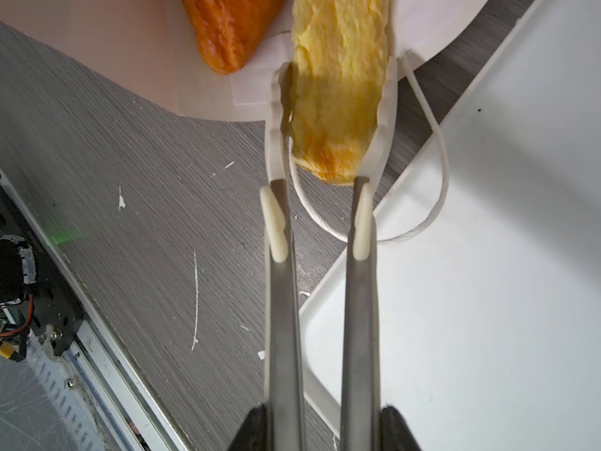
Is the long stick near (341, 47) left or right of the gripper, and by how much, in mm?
11 millimetres right.
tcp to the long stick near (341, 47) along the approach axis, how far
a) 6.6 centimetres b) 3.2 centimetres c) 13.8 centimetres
c) 13.8 centimetres
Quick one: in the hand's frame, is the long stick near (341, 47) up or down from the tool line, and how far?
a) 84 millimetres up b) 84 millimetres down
a) 84 millimetres up
